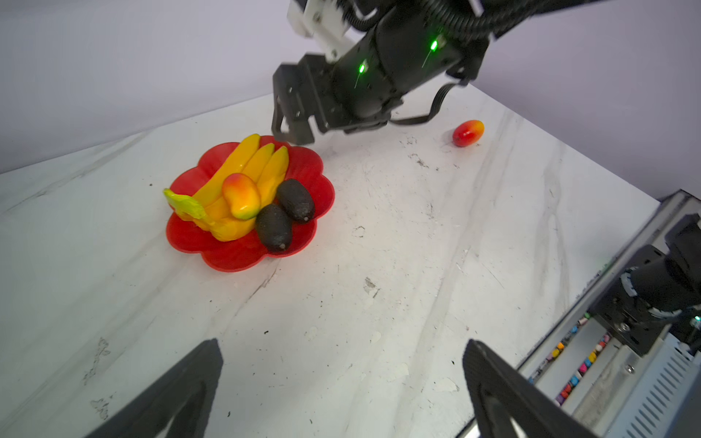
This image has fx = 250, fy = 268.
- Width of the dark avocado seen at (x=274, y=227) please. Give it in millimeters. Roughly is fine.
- The span of the dark avocado seen at (x=274, y=227) from edge to edge is 52 mm.
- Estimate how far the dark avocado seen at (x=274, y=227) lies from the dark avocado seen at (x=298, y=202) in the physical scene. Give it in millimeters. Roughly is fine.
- From the dark avocado seen at (x=298, y=202) to the dark avocado seen at (x=274, y=227) it is 51 mm.
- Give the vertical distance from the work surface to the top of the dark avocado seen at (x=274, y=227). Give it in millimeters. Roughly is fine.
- The top of the dark avocado seen at (x=274, y=227) is 59 mm above the work surface.
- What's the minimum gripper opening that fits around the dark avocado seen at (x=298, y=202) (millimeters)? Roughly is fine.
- From the image, the width of the dark avocado seen at (x=298, y=202) is estimated at 45 mm.
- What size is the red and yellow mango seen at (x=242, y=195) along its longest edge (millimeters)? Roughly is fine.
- At full length, the red and yellow mango seen at (x=242, y=195) measures close to 68 mm.
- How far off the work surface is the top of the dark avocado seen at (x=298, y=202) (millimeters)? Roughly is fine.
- Measured up from the work surface, the highest point of the dark avocado seen at (x=298, y=202) is at 58 mm.
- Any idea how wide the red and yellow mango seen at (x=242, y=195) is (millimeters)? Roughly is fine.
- Side to side, the width of the red and yellow mango seen at (x=242, y=195) is about 47 mm.
